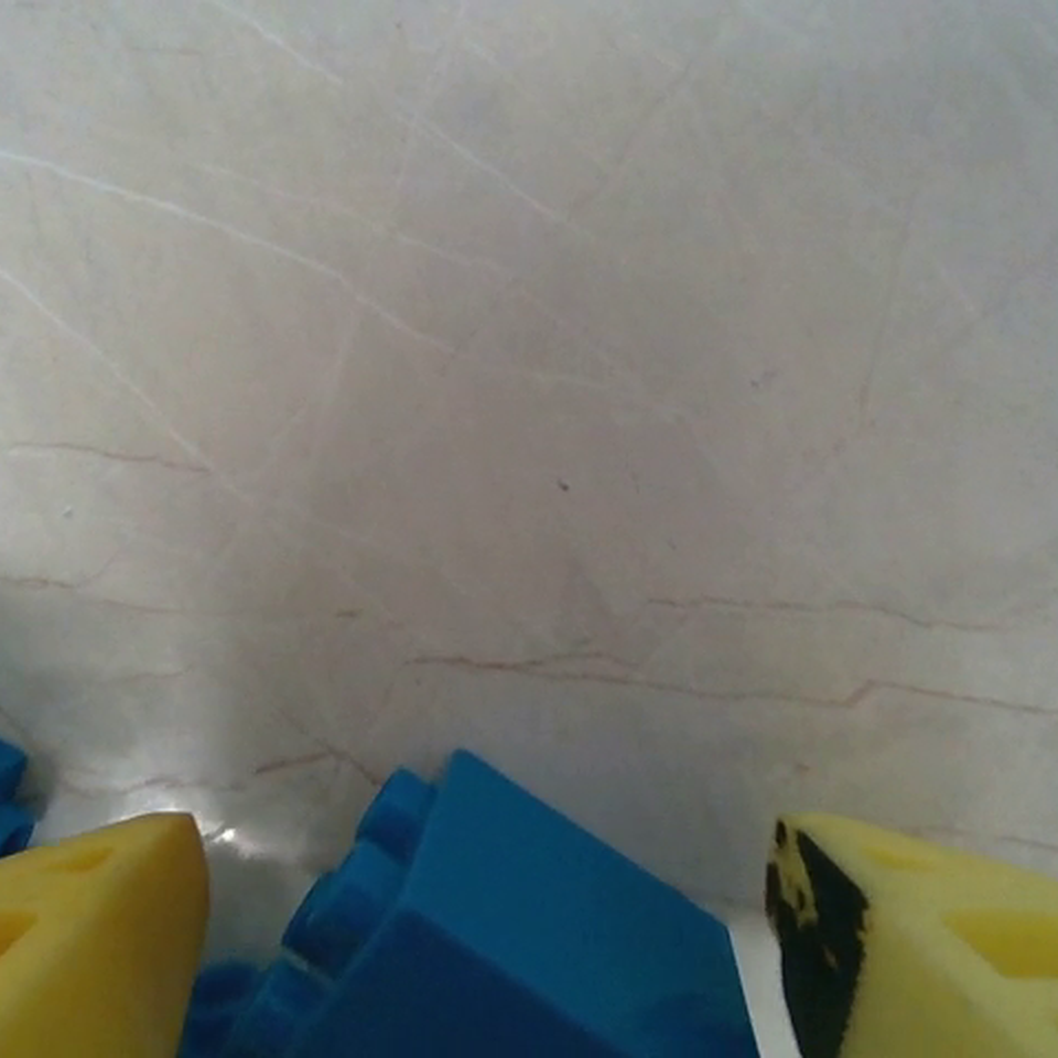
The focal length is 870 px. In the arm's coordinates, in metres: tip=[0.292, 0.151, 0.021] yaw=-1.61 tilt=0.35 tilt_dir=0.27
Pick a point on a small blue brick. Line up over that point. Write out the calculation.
Small blue brick: pixel (479, 931)
Spot straight below the gripper: (486, 858)
Gap right in the image ≈ 0.001 m
Gap up in the image ≈ 0.003 m
Image right, in the arm's axes = (cos(yaw), sin(yaw)) = (cos(-1.61), sin(-1.61)) = (-0.039, -0.999)
Image up, in the arm's axes = (-sin(yaw), cos(yaw)) = (0.999, -0.039)
Move = gap right × image right + gap up × image up = 0.001 × (-0.039, -0.999) + 0.003 × (0.999, -0.039) = (0.003, -0.001) m
Target = tip + move = (0.292, 0.151) + (0.003, -0.001) = (0.295, 0.150) m
Distance to move = √(0.003² + (-0.001)²) = 0.003 m
Lined up before the move (within 0.02 m)? 0.003 < 0.02, so yes
